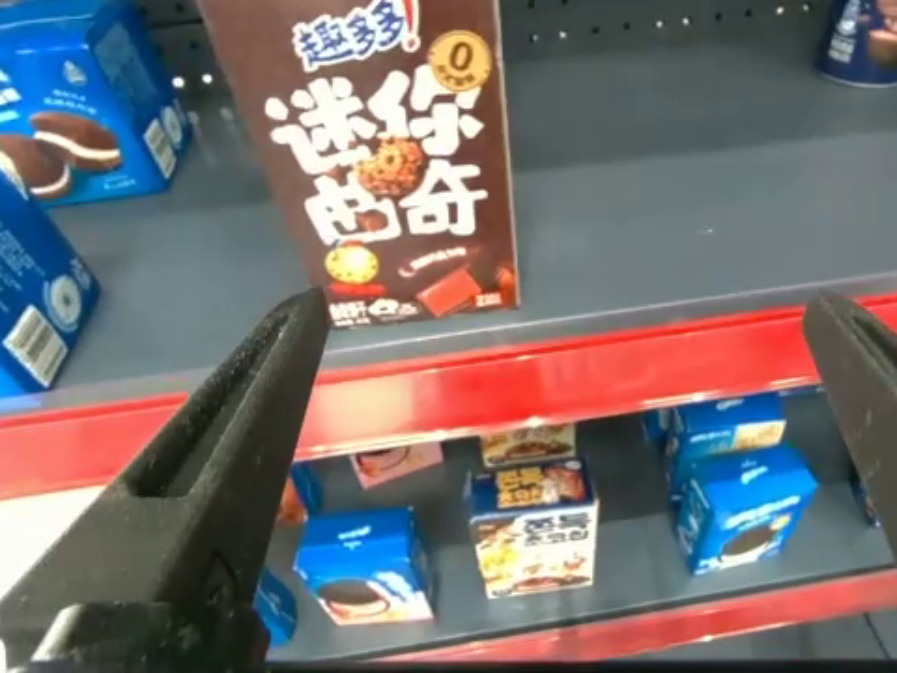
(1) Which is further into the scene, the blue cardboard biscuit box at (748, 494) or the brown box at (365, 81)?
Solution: The blue cardboard biscuit box
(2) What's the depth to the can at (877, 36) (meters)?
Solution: 0.386 meters
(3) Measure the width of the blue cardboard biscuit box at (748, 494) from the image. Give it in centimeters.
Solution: 12.2 centimeters
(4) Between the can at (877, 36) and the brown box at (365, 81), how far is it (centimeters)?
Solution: 34.9 centimeters
